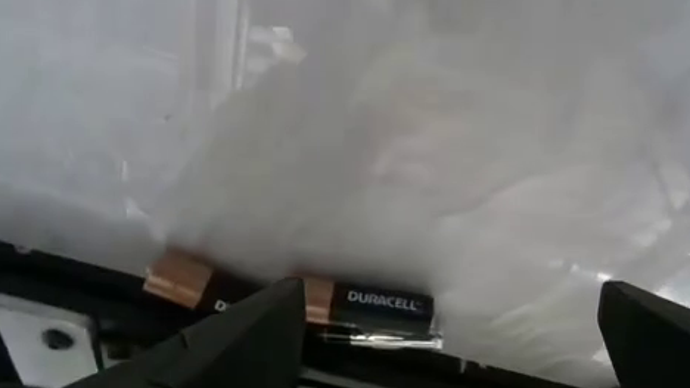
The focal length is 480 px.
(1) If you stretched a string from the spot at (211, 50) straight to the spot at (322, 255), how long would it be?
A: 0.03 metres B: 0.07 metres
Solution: B
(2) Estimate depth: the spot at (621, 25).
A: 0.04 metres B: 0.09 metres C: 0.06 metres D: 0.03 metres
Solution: B
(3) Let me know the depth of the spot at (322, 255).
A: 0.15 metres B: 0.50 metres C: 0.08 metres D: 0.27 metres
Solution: A
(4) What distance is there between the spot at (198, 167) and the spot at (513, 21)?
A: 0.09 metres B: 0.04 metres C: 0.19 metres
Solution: A
